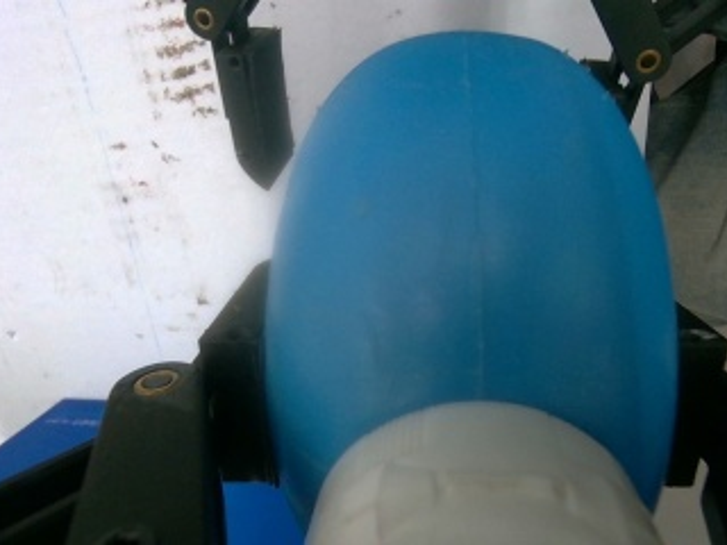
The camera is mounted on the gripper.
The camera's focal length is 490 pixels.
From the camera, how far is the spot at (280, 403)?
Around 7.4cm

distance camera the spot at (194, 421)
Around 6.5cm

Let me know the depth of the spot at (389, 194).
Around 6.9cm

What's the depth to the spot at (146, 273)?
Around 31.9cm

